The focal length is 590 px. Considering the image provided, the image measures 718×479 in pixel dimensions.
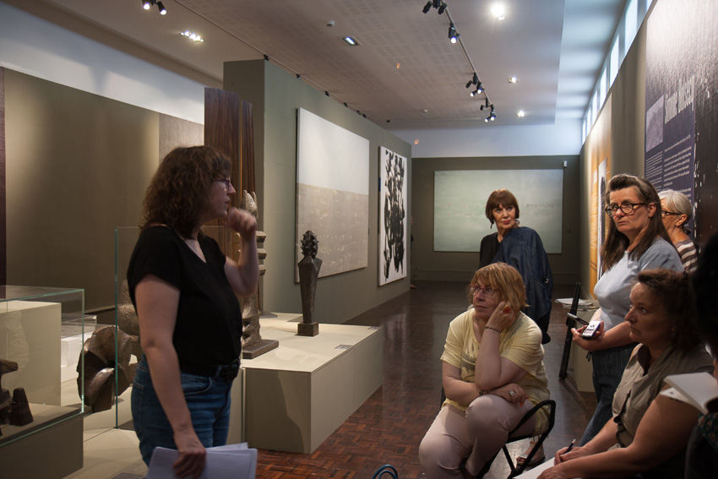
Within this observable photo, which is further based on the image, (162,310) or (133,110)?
(133,110)

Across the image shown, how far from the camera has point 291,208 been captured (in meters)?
6.82

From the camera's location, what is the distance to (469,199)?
613 inches

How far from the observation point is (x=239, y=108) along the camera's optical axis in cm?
470

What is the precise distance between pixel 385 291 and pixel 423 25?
5291 mm

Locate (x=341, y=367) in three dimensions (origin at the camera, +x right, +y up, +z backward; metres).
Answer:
(-0.13, -0.93, -4.28)

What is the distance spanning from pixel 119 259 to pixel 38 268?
4311 millimetres

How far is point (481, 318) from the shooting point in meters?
2.58

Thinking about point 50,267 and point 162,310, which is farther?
point 50,267

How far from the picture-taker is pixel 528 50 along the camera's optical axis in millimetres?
8391

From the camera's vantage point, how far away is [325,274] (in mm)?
7832

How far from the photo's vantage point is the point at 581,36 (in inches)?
315

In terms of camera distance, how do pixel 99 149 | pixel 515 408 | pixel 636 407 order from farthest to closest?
1. pixel 99 149
2. pixel 515 408
3. pixel 636 407

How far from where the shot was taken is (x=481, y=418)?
7.63 ft

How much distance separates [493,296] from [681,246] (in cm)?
93

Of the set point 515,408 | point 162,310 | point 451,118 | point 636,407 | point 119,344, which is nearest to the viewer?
point 162,310

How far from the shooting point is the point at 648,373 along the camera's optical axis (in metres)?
1.78

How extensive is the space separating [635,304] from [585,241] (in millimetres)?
10738

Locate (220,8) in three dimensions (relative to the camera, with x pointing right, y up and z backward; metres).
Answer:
(-1.55, 2.60, -6.62)

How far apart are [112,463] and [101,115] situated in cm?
549

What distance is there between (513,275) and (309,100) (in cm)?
530

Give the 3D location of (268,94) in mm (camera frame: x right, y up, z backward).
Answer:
(-966, 1545, -6266)

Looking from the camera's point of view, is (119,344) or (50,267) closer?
(119,344)
